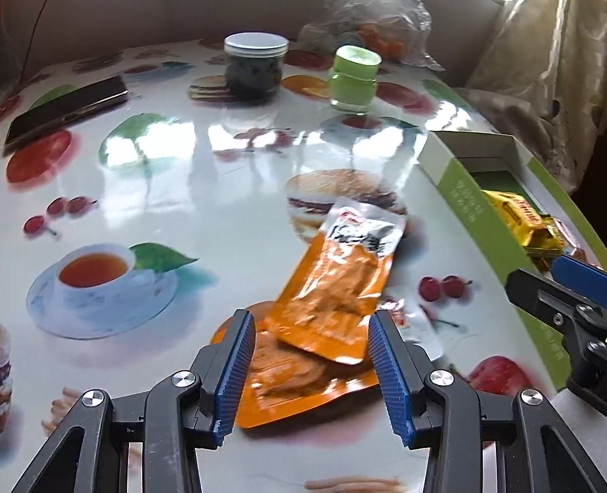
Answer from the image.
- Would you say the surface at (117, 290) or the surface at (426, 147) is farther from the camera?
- the surface at (426, 147)
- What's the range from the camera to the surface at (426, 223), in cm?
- approximately 23.4 cm
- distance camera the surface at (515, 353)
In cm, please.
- approximately 17.4 cm
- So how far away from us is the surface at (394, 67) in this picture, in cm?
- approximately 45.3 cm
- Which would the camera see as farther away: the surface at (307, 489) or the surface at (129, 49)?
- the surface at (129, 49)
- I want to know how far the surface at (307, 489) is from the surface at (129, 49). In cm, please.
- approximately 60.8 cm
